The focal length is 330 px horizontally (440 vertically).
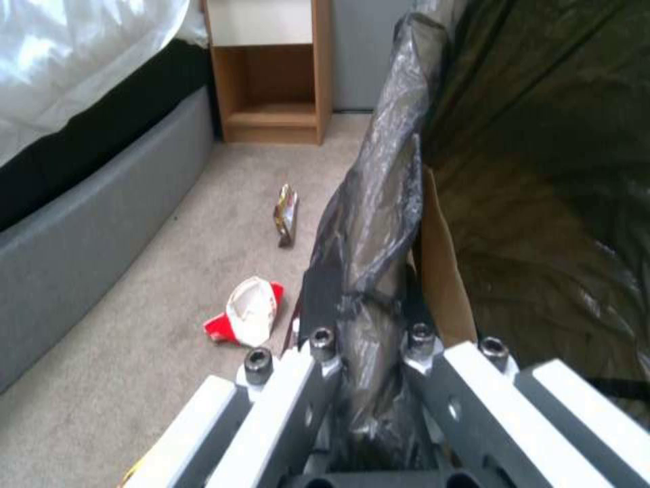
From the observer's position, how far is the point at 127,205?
0.771 metres

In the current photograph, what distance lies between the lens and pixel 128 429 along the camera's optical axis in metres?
0.527

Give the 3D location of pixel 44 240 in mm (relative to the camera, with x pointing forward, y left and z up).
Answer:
(592, 501, 10)

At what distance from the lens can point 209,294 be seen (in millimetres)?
737

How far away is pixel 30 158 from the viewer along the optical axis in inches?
23.13

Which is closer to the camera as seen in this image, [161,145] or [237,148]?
[161,145]

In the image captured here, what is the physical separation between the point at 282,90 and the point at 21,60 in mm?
1091

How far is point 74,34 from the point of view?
1.972ft

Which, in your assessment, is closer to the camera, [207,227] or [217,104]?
[207,227]

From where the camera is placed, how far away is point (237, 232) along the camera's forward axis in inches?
35.50

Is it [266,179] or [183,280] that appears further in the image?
[266,179]

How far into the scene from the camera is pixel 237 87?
1396 mm

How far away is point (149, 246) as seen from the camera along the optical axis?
0.857m

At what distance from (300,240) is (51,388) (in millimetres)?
546

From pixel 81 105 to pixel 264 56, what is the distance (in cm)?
95.3

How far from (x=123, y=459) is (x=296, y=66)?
1298 mm

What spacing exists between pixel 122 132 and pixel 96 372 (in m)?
0.417

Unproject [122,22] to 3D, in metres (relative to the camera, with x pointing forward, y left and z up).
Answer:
(0.697, 0.425, 0.357)

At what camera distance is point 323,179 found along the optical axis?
1.108 metres

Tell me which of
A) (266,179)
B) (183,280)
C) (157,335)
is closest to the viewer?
(157,335)

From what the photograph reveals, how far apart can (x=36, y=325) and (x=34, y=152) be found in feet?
0.766

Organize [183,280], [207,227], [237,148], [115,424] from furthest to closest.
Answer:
[237,148], [207,227], [183,280], [115,424]

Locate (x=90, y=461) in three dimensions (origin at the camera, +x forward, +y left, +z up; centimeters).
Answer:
(49.2, 34.8, -23.7)
